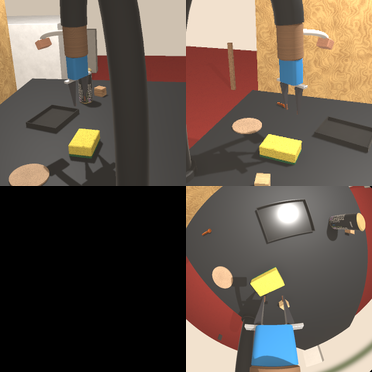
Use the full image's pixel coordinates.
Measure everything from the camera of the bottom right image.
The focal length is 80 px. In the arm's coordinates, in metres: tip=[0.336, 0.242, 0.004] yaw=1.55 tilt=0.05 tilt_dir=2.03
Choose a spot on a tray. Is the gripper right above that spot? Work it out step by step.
Tray: pixel (285, 219)
Spot straight below the gripper: (271, 277)
Gap right in the picture ≈ 0.049 m
Gap up in the picture ≈ 0.185 m
Picture right, in the arm's axes = (cos(yaw), sin(yaw)) = (cos(1.55), sin(1.55)) = (0.021, 1.000)
Picture up, in the arm's axes = (-sin(yaw), cos(yaw)) = (-1.000, 0.021)
Move = gap right * picture right + gap up * picture up = 0.049 * (0.021, 1.000) + 0.185 * (-1.000, 0.021) = (-0.184, 0.053) m
Goal = tip + move = (0.336, 0.242) + (-0.184, 0.053) = (0.152, 0.295) m
Length of the move = sqrt((-0.184)^2 + 0.053^2) = 0.191 m
Lined up (within 0.02 m)? 0.191 >= 0.02, so no
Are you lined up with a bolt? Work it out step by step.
Bolt: pixel (208, 231)
Spot straight below the gripper: (271, 277)
Gap right in the picture ≈ -0.210 m
Gap up in the picture ≈ 0.181 m
Picture right, in the arm's axes = (cos(yaw), sin(yaw)) = (cos(1.55), sin(1.55)) = (0.021, 1.000)
Picture up, in the arm's axes = (-sin(yaw), cos(yaw)) = (-1.000, 0.021)
Move = gap right * picture right + gap up * picture up = -0.210 * (0.021, 1.000) + 0.181 * (-1.000, 0.021) = (-0.185, -0.206) m
Goal = tip + move = (0.336, 0.242) + (-0.185, -0.206) = (0.151, 0.036) m
Length of the move = sqrt((-0.185)^2 + (-0.206)^2) = 0.277 m
Lined up (within 0.02 m)? 0.277 >= 0.02, so no
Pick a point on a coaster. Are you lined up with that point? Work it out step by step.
Coaster: pixel (222, 277)
Spot straight below the gripper: (271, 277)
Gap right in the picture ≈ -0.192 m
Gap up in the picture ≈ -0.002 m
Picture right, in the arm's axes = (cos(yaw), sin(yaw)) = (cos(1.55), sin(1.55)) = (0.021, 1.000)
Picture up, in the arm's axes = (-sin(yaw), cos(yaw)) = (-1.000, 0.021)
Move = gap right * picture right + gap up * picture up = -0.192 * (0.021, 1.000) + (-0.002) * (-1.000, 0.021) = (-0.002, -0.192) m
Goal = tip + move = (0.336, 0.242) + (-0.002, -0.192) = (0.334, 0.050) m
Length of the move = sqrt((-0.002)^2 + (-0.192)^2) = 0.192 m
Lined up (within 0.02 m)? 0.192 >= 0.02, so no
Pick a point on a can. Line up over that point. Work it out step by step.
Can: pixel (345, 225)
Spot straight below the gripper: (271, 277)
Gap right in the picture ≈ 0.223 m
Gap up in the picture ≈ 0.192 m
Picture right, in the arm's axes = (cos(yaw), sin(yaw)) = (cos(1.55), sin(1.55)) = (0.021, 1.000)
Picture up, in the arm's axes = (-sin(yaw), cos(yaw)) = (-1.000, 0.021)
Move = gap right * picture right + gap up * picture up = 0.223 * (0.021, 1.000) + 0.192 * (-1.000, 0.021) = (-0.187, 0.227) m
Goal = tip + move = (0.336, 0.242) + (-0.187, 0.227) = (0.149, 0.469) m
Length of the move = sqrt((-0.187)^2 + 0.227^2) = 0.294 m
Lined up to begin with (within 0.02 m)? 0.294 >= 0.02, so no
